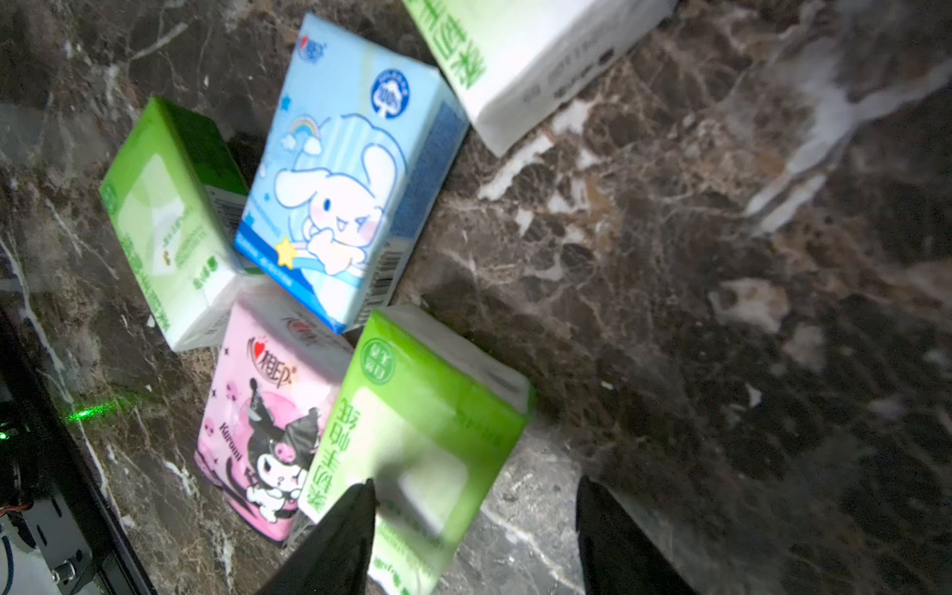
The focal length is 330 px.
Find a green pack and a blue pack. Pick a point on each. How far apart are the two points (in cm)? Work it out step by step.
Green pack: pixel (431, 414), depth ~ 8.5 cm
Blue pack: pixel (368, 127), depth ~ 8.8 cm
Offset in the image plane ~ 7.2 cm
Depth offset = 8.8 - 8.5 = 0.3 cm
Straight-line distance = sqrt(offset in the image plane**2 + depth offset**2) = sqrt(7.2**2 + 0.3**2) = 7.2 cm
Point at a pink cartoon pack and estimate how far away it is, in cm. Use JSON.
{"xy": [282, 358], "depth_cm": 10.5}
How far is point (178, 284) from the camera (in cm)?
12.3
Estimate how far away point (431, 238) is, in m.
0.116
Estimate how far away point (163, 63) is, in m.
0.155
